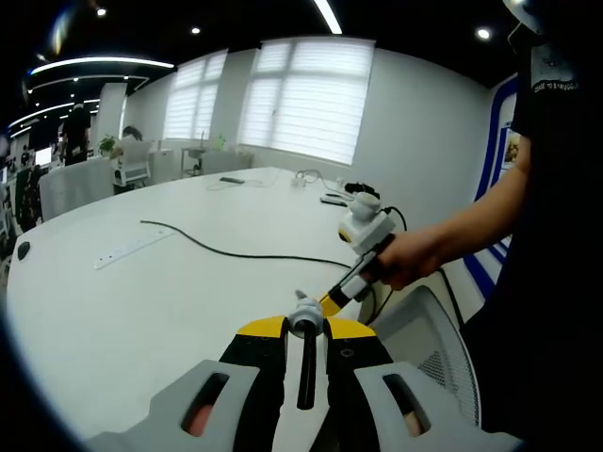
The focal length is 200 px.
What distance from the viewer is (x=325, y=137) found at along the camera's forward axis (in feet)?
7.75

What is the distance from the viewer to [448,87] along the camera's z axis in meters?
1.48

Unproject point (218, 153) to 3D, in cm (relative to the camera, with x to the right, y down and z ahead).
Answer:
(-75.8, -64.7, 154.6)

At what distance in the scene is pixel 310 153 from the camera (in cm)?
249.9

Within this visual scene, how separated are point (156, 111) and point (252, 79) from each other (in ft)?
10.14

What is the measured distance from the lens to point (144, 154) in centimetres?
211.4

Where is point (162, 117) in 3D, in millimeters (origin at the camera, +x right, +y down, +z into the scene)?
(-3391, -2639, 3305)

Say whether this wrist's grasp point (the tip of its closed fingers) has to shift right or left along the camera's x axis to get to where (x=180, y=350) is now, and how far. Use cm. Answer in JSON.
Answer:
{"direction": "left", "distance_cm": 20.5}

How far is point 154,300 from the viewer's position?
299 millimetres

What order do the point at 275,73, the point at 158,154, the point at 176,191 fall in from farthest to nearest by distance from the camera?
the point at 158,154, the point at 275,73, the point at 176,191

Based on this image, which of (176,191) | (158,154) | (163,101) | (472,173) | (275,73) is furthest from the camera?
(163,101)

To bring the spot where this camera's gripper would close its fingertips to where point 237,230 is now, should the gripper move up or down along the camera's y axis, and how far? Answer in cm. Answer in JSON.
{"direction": "up", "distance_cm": 5.1}

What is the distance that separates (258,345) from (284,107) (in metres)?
2.91

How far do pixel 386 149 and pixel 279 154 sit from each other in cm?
141.9

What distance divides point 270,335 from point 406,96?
2618mm

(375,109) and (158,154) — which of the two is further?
(158,154)

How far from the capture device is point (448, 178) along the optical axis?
186.5 cm

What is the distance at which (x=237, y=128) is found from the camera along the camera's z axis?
107.45 inches

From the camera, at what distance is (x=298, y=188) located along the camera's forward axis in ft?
4.56

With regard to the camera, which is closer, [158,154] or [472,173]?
[472,173]

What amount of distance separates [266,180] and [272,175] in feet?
0.82

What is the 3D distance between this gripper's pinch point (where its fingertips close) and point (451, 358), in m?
0.20

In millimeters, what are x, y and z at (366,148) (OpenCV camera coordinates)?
(728, -949, 2171)

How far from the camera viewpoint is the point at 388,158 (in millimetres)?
2103

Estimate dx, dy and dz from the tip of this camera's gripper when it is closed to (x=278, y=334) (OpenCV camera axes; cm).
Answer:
(-1.6, -0.7, -2.9)

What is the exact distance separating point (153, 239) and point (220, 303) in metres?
0.34

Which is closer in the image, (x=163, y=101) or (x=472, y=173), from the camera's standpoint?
(x=472, y=173)
